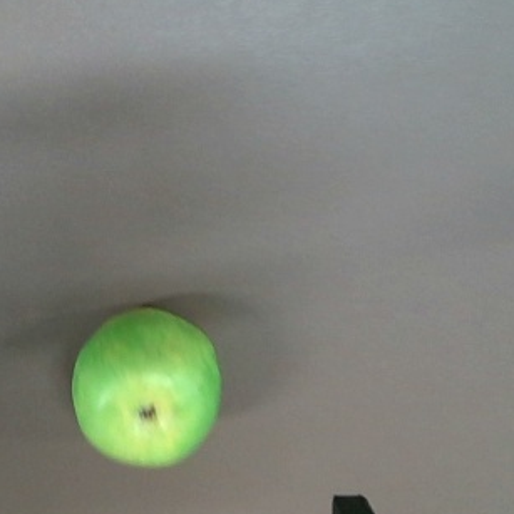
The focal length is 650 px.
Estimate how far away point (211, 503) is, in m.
0.418
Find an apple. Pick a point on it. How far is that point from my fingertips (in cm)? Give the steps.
Where the fingertips would meet: at (142, 509), depth: about 16.4 cm
Apple: at (144, 387), depth: about 31.5 cm
Ahead = object depth - fingertip depth = 31.5 - 16.4 = 15.1 cm
Right of the fingertips: about -0.9 cm
Down from the fingertips: about -0.5 cm
Straight-line distance = sqrt(ahead^2 + right^2 + down^2) = sqrt(15.1^2 + (-0.9)^2 + (-0.5)^2) = 15.1 cm
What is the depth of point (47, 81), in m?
0.332
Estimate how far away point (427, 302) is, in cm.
36.9
